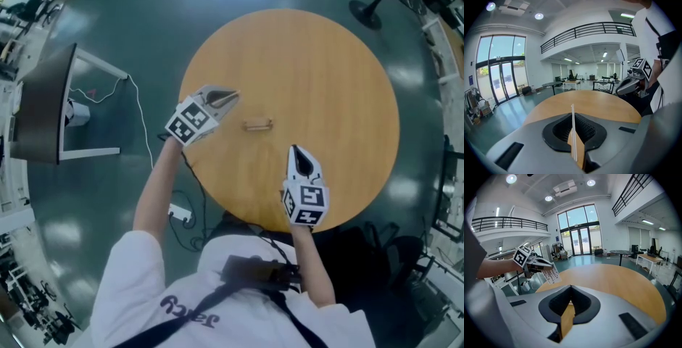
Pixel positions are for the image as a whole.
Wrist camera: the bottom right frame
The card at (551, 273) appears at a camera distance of 0.3 m.
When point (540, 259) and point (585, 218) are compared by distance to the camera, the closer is point (540, 259).
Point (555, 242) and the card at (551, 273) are 4.6 m apart.
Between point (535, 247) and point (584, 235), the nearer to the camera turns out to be point (584, 235).
